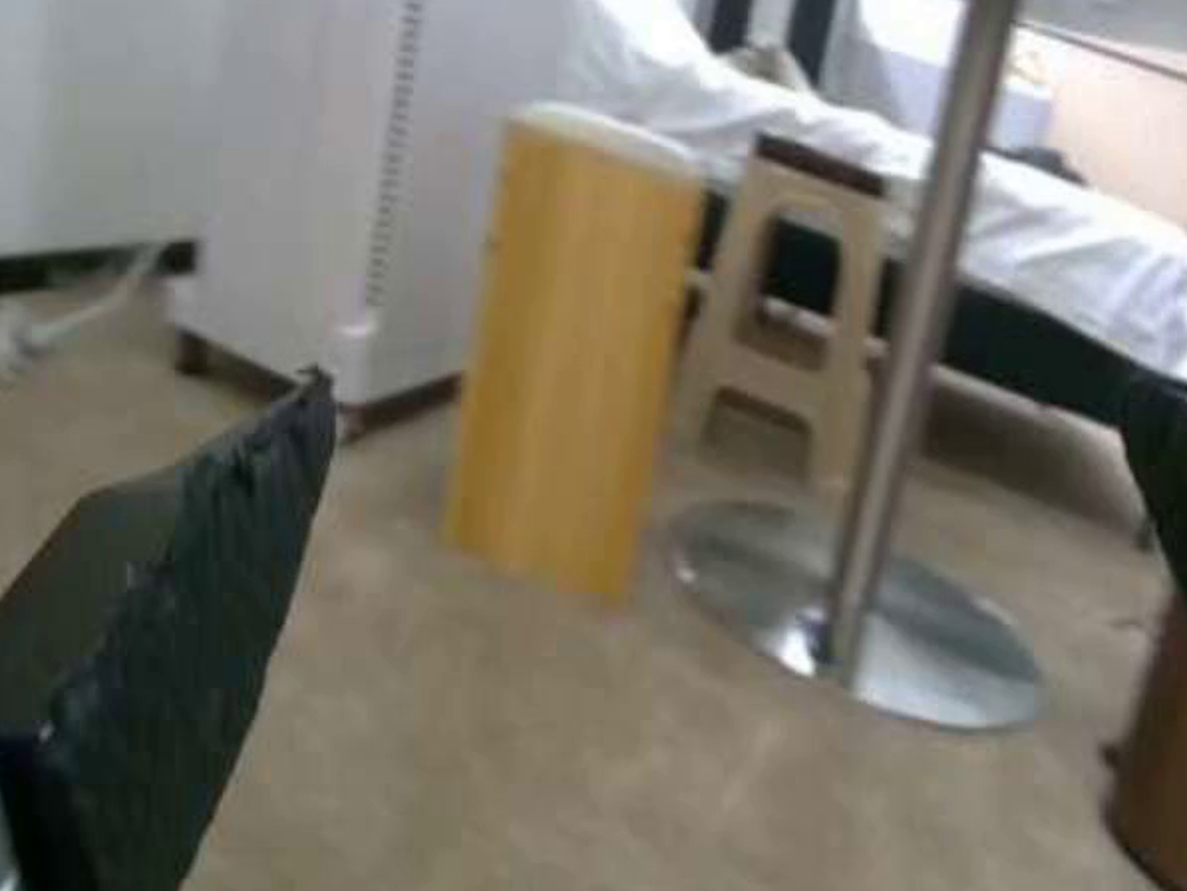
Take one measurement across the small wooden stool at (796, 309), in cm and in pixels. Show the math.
True span ≈ 31.6 cm
Edges: (710, 284), (870, 332)
Span in the image = √((870 - 710)² + (332 - 284)²) = 167 px
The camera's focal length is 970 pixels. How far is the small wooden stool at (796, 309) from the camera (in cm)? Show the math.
Distance from the camera = focal length · true span / span in the image = 970 · 31.6 / 167 = 183.5 cm
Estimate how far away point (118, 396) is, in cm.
110.8
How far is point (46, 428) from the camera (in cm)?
98.9
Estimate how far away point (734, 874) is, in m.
0.72
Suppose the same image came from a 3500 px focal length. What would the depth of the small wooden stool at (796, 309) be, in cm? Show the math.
Distance from the camera = focal length · true span / span in the image = 3500 · 31.6 / 167 = 662.3 cm
